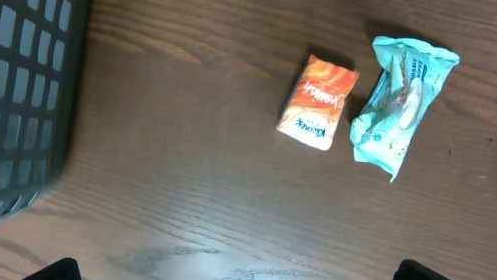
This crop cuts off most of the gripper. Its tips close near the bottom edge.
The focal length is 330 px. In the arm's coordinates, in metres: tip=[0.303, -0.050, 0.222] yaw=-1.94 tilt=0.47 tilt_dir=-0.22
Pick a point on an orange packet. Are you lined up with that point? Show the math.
Orange packet: pixel (327, 81)
Going straight down, the gripper lands at: (250, 197)
Gap right in the image ≈ 0.066 m
Gap up in the image ≈ 0.107 m
Image right, in the arm's axes = (cos(yaw), sin(yaw)) = (cos(-1.94), sin(-1.94)) = (-0.361, -0.933)
Image up, in the arm's axes = (-sin(yaw), cos(yaw)) = (0.933, -0.361)
Move = gap right · image right + gap up · image up = 0.066 · (-0.361, -0.933) + 0.107 · (0.933, -0.361) = (0.076, -0.100) m
New position = tip + move = (0.303, -0.050) + (0.076, -0.100) = (0.379, -0.150) m
Length of the move = √(0.076² + (-0.100)²) = 0.126 m
Lined up (within 0.02 m)? 0.126 ≥ 0.02, so no
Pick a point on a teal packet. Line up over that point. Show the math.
Teal packet: pixel (416, 63)
Going straight down, the gripper lands at: (250, 197)
Gap right in the image ≈ 0.137 m
Gap up in the image ≈ 0.120 m
Image right, in the arm's axes = (cos(yaw), sin(yaw)) = (cos(-1.94), sin(-1.94)) = (-0.361, -0.933)
Image up, in the arm's axes = (-sin(yaw), cos(yaw)) = (0.933, -0.361)
Move = gap right · image right + gap up · image up = 0.137 · (-0.361, -0.933) + 0.120 · (0.933, -0.361) = (0.063, -0.171) m
New position = tip + move = (0.303, -0.050) + (0.063, -0.171) = (0.366, -0.221) m
Length of the move = √(0.063² + (-0.171)²) = 0.182 m
Lined up already (within 0.02 m)? 0.182 ≥ 0.02, so no
